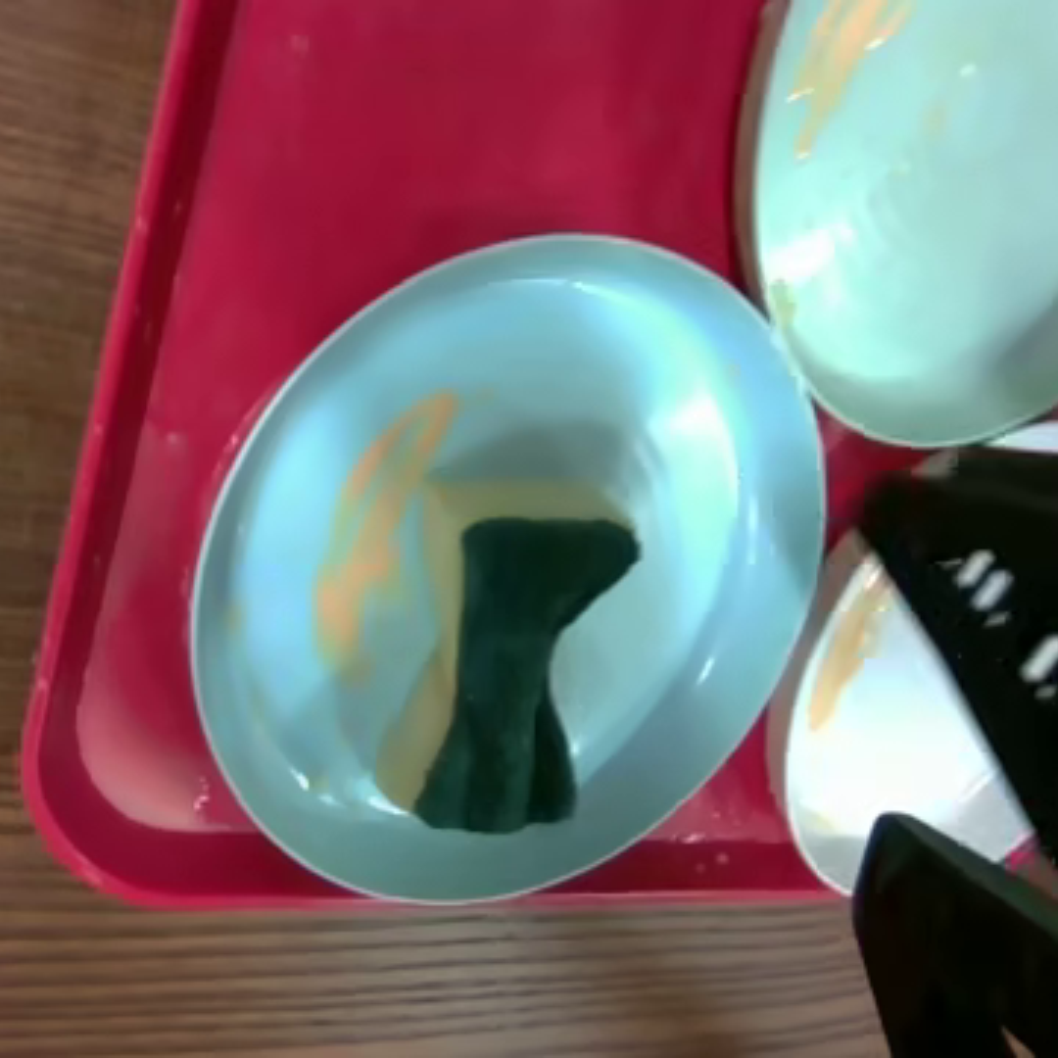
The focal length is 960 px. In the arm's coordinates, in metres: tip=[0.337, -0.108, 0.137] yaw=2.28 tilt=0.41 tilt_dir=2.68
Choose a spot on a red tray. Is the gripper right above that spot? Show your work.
Red tray: pixel (389, 133)
Where the gripper would land: (165, 505)
Gap right in the image ≈ 0.054 m
Gap up in the image ≈ 0.083 m
Image right, in the arm's axes = (cos(yaw), sin(yaw)) = (cos(2.28), sin(2.28)) = (-0.651, 0.759)
Image up, in the arm's axes = (-sin(yaw), cos(yaw)) = (-0.759, -0.651)
Move = gap right × image right + gap up × image up = 0.054 × (-0.651, 0.759) + 0.083 × (-0.759, -0.651) = (-0.098, -0.013) m
New position = tip + move = (0.337, -0.108) + (-0.098, -0.013) = (0.239, -0.121) m
Distance to move = √((-0.098)² + (-0.013)²) = 0.099 m
Lined up (within 0.02 m)? 0.099 ≥ 0.02, so no
